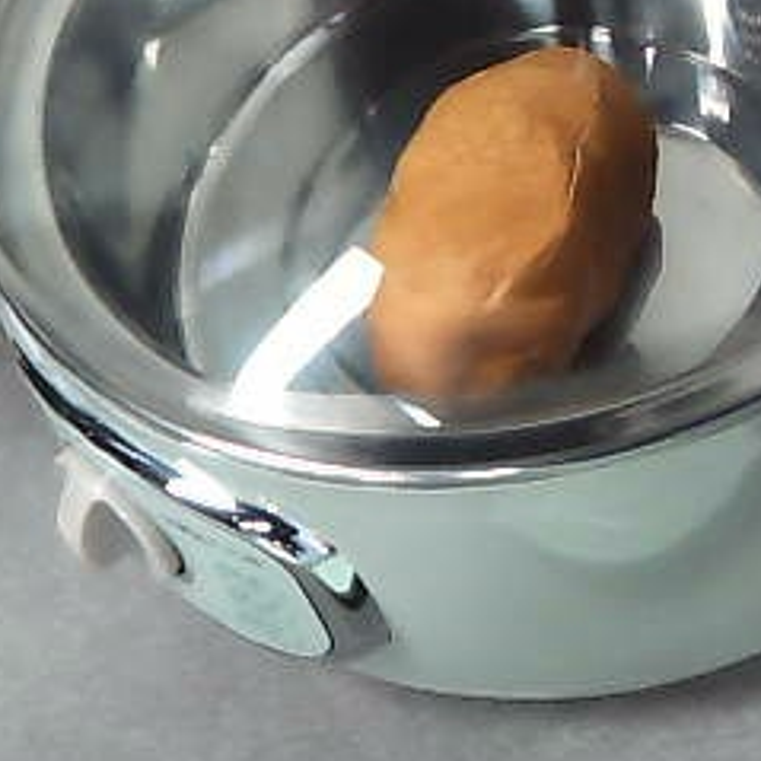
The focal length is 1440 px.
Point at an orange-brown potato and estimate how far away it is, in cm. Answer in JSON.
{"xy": [511, 227], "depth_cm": 31.3}
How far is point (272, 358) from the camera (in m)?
0.393
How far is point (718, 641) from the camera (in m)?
0.318
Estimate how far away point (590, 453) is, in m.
0.249
